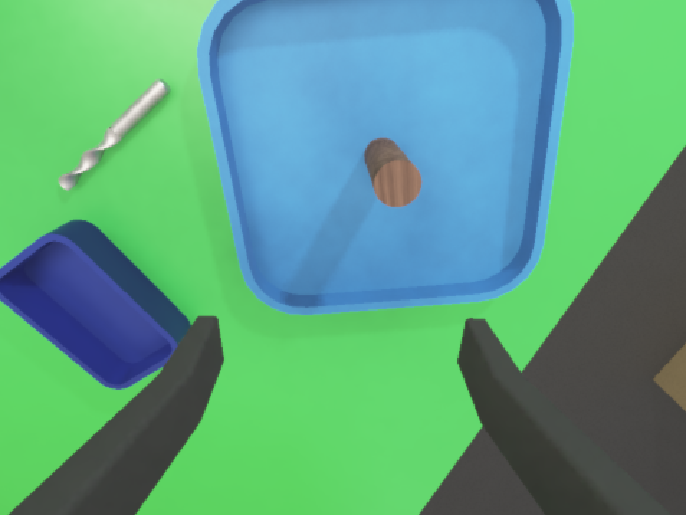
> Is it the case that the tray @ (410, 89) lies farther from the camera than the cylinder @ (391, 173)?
yep
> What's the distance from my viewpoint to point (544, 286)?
around 33.7 centimeters
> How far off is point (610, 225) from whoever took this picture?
around 31.5 centimeters
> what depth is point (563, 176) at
around 29.7 centimeters
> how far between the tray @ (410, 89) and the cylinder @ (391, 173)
around 9.2 centimeters
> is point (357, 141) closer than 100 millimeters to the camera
nope
